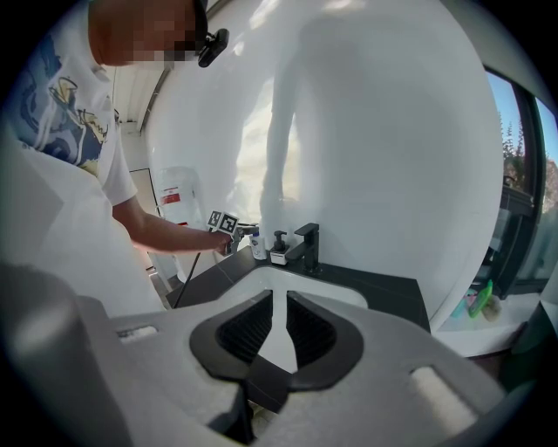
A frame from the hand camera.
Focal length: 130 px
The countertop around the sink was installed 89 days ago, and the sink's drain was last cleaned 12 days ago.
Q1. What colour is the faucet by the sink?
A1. Black

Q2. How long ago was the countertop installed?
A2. The countertop was installed 89 days ago.

Q3. For this image, determine the depth of the dark pump dispenser seen at (280, 247).
A3. 53.3 cm.

Q4. I want to know how far the dark pump dispenser seen at (280, 247) is from pixel (306, 129).
A4. 45.4 cm.

Q5. what depth is pixel (372, 252) at
A5. 40.4 cm.

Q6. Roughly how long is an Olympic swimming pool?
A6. An Olympic swimming pool is 50 metres long.

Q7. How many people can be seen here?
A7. One person

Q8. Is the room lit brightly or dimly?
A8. The room is brightly lit, with reflections of light on the glossy wall.

